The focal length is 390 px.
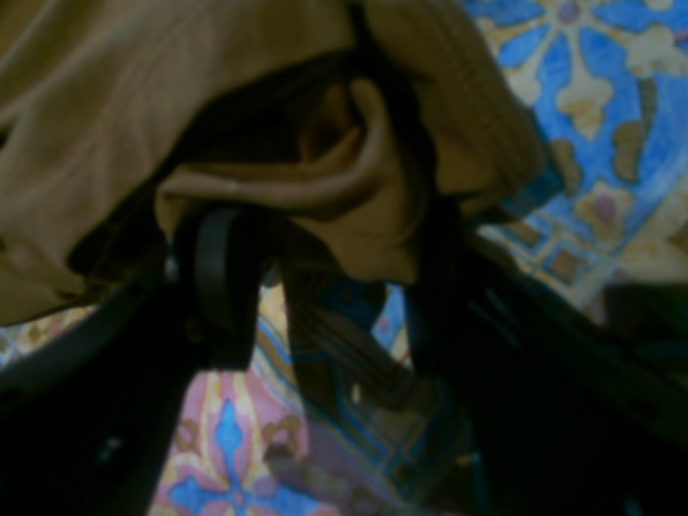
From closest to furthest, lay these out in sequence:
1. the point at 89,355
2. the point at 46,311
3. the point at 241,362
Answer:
the point at 89,355
the point at 241,362
the point at 46,311

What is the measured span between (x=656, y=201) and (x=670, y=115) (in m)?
0.021

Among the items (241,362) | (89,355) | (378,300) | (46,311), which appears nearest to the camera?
(89,355)

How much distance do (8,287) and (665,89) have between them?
0.216 metres

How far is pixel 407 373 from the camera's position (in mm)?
120

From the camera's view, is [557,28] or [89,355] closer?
[89,355]

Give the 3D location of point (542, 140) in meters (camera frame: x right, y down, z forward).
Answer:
(0.053, -0.032, 0.109)

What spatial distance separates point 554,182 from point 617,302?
35 millimetres

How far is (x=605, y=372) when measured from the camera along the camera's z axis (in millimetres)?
62

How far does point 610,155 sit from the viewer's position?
104mm

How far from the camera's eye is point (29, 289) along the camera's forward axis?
5.51 inches

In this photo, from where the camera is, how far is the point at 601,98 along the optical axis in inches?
4.12

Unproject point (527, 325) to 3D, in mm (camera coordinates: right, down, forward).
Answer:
(33, 12, 72)

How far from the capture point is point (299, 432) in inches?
5.14

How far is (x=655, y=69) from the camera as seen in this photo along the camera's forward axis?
0.331ft

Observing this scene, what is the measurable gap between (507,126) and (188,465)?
0.154 metres

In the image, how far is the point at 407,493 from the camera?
0.119m

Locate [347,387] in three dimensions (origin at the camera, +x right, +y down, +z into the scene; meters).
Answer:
(0.001, 0.041, 0.126)

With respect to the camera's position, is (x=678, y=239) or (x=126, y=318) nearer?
(x=126, y=318)

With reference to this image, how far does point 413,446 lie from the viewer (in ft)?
0.389

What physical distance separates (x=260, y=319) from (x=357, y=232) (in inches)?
2.43

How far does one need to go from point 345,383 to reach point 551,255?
0.071m

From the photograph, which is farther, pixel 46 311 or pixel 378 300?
pixel 46 311
